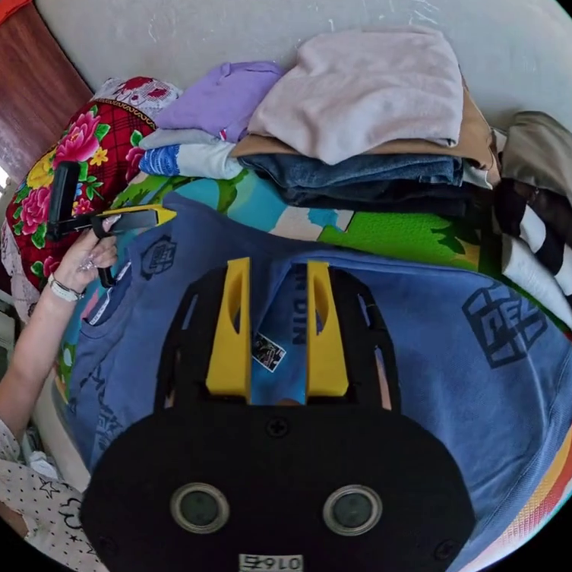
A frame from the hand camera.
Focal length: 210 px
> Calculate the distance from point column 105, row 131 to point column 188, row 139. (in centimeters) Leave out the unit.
40.8
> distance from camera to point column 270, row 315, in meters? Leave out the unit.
0.208
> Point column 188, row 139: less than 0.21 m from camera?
no
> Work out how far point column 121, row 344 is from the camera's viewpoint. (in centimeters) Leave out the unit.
24.8
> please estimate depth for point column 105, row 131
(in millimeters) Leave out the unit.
386
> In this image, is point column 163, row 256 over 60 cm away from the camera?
no
